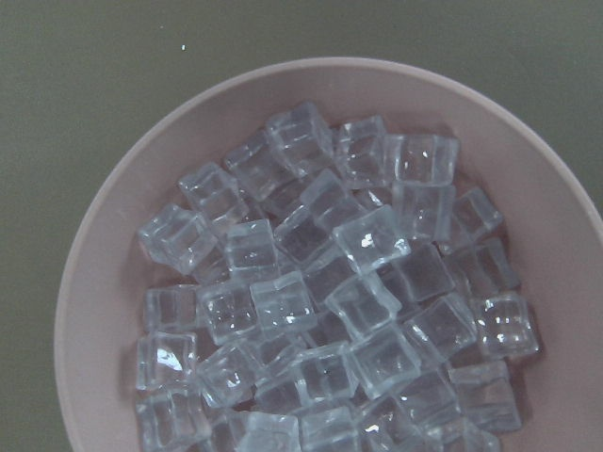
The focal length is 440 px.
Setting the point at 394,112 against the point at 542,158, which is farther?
the point at 394,112

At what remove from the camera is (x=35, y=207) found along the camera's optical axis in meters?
0.261

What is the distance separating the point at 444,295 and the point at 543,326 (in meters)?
0.042

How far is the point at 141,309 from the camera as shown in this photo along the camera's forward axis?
0.650ft

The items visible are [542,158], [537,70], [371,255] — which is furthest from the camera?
[537,70]

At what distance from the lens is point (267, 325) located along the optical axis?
0.634 feet

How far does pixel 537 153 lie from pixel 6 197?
283mm

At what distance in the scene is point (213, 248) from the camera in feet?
0.630

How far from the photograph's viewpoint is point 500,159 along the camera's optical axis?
171mm

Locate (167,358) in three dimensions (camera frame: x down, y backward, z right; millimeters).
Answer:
(56, -189, -58)

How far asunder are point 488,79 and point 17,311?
0.305m

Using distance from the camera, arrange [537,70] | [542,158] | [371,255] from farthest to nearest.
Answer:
[537,70], [371,255], [542,158]

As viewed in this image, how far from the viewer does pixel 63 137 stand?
264mm

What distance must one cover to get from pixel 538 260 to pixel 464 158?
0.172ft

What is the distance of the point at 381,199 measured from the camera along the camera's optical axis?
0.185 meters

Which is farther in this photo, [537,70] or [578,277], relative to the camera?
[537,70]

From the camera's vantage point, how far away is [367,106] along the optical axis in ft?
0.598

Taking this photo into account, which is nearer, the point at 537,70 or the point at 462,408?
the point at 462,408

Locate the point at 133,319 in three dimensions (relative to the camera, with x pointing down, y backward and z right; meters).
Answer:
(0.041, -0.195, -0.075)

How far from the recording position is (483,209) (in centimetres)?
19.2

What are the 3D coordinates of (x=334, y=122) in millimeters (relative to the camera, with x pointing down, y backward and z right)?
(-46, -192, 14)

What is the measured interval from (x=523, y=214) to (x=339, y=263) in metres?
0.078

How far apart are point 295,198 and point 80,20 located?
192mm
